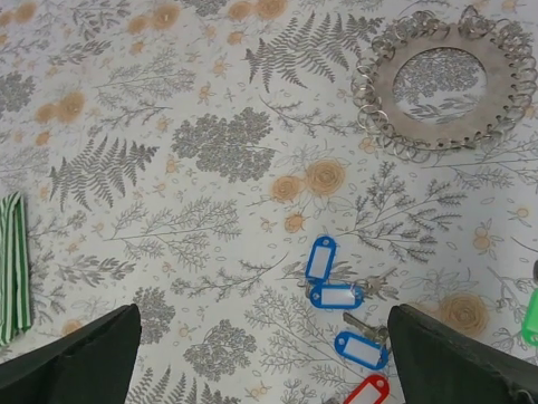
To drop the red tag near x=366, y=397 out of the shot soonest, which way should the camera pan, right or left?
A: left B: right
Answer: A
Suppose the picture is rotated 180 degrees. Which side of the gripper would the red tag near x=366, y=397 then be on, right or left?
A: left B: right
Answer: A
